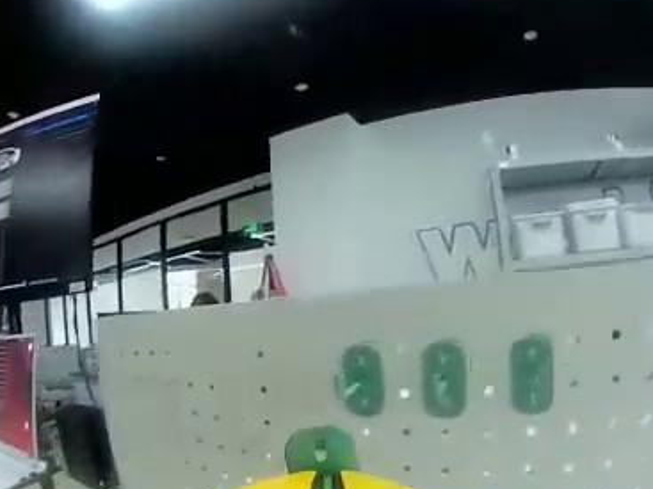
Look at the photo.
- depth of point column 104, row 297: 5.156 m
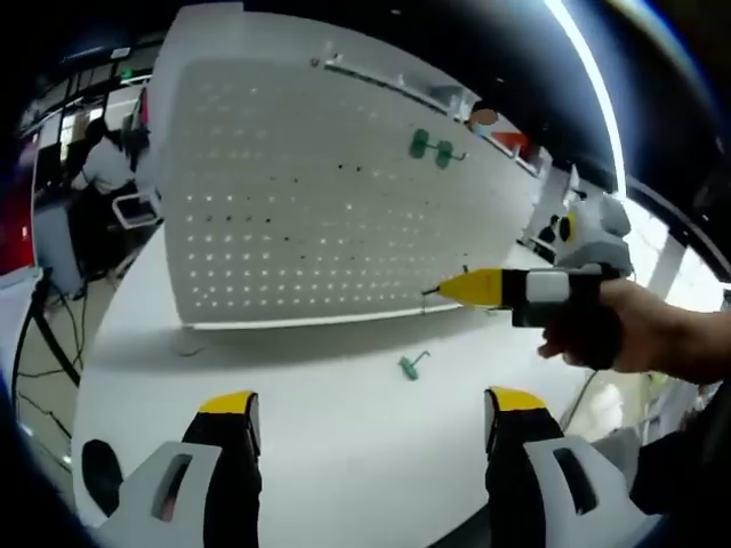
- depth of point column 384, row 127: 0.266 m
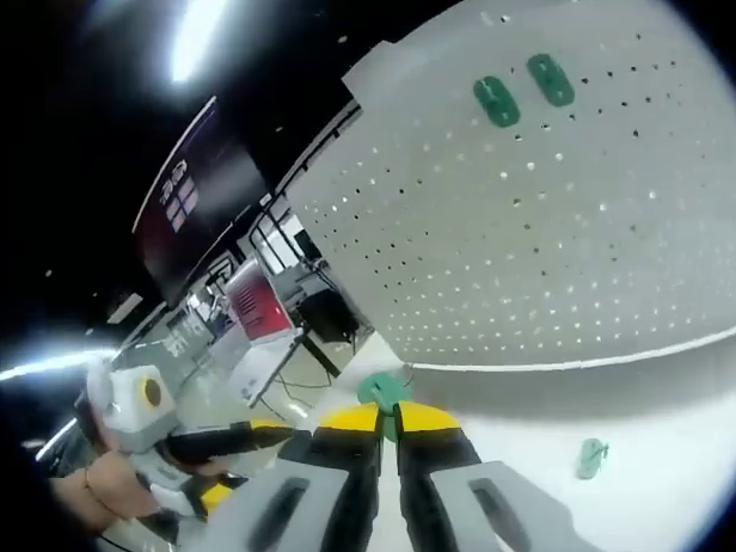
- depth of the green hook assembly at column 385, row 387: 0.125 m
